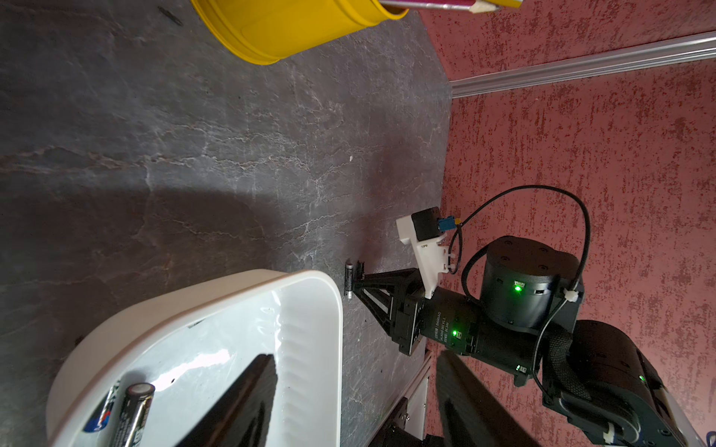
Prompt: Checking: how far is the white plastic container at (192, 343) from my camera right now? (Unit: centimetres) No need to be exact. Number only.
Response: 17

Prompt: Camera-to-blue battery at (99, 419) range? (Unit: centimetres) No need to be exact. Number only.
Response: 13

